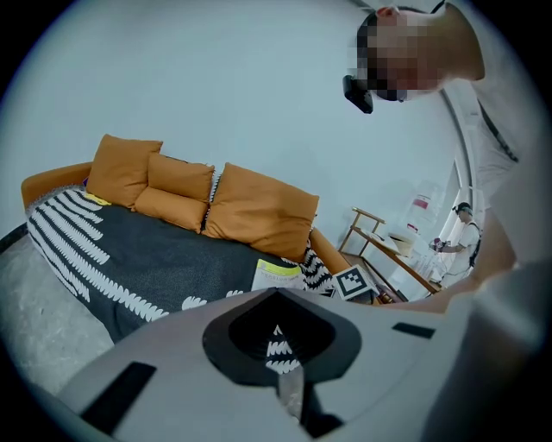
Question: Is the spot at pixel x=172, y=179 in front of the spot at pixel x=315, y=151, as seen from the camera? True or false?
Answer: True.

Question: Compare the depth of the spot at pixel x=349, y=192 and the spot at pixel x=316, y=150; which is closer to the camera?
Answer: The spot at pixel x=316, y=150 is the nearer one.

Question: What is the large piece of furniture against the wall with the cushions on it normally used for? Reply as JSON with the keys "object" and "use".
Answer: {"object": "sofa", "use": "sitting or lounging on"}

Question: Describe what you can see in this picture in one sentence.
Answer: A wide-angle view past a grey and black gripper shows an orange-brown sofa with matching cushions and a black and white patterned cover against a pale wall, with a person wearing head-mounted gear leaning in at the right and another person in white further back.

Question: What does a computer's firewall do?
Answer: Filters network traffic to block unwanted connections

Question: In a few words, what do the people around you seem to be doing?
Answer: Possibly recording handheld gripper demonstrations

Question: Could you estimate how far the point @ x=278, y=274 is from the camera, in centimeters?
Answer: 49.9 cm.

